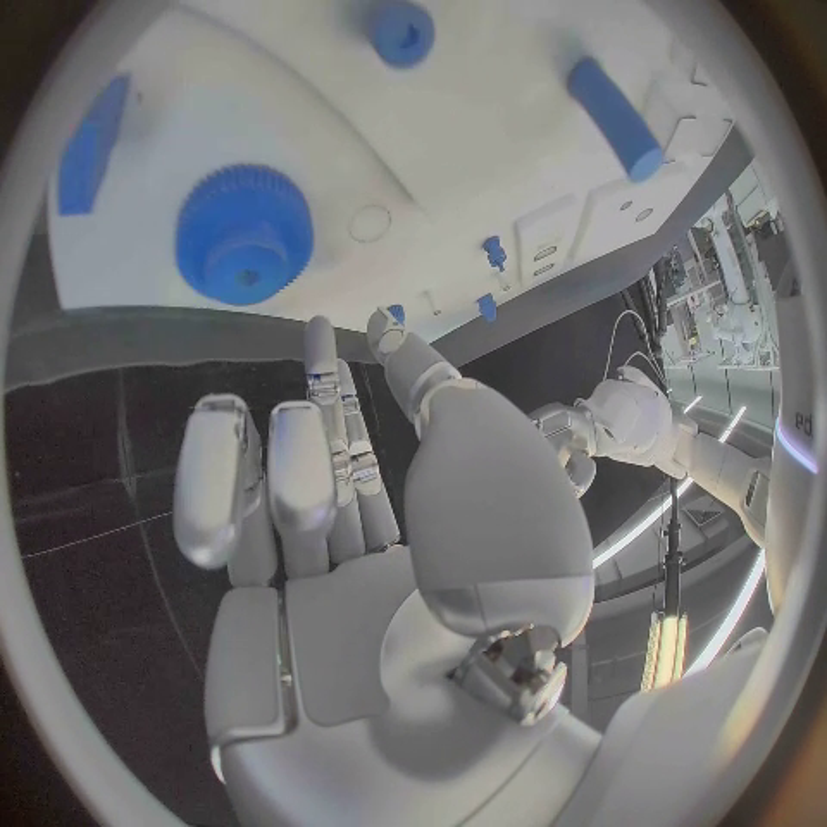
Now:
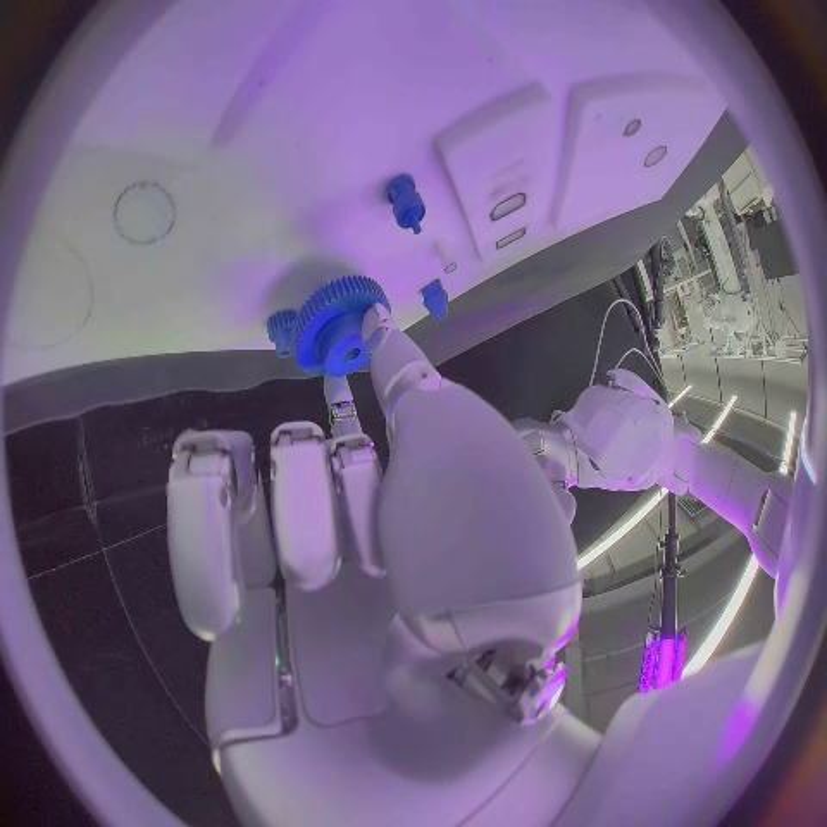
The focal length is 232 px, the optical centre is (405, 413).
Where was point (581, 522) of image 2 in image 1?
[591, 521]
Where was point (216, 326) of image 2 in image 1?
[352, 308]
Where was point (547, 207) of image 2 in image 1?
[568, 251]
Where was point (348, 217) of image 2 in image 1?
[460, 255]
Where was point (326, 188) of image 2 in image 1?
[458, 239]
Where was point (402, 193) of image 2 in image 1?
[493, 247]
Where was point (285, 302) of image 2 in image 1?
[401, 299]
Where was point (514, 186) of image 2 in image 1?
[551, 243]
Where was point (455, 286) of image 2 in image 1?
[502, 298]
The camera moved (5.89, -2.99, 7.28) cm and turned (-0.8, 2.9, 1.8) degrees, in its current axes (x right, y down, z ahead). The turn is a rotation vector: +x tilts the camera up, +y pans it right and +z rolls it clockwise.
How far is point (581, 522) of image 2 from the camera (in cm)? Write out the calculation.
Same point in image 1: (591, 521)
Lens distortion: too large to triangulate
Depth ≈ 95.5 cm
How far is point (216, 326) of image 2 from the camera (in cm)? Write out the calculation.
Same point in image 1: (352, 308)
Lens distortion: too large to triangulate
Depth ≈ 11.0 cm
